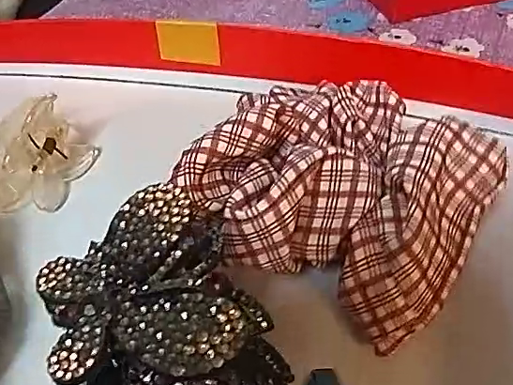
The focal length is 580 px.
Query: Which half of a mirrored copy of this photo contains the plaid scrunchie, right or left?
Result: Left.
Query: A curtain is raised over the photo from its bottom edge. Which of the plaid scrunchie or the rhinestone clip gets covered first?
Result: The rhinestone clip.
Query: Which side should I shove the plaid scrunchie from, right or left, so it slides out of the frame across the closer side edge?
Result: Left.
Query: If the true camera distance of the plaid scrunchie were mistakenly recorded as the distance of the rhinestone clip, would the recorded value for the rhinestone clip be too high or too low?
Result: Too high.
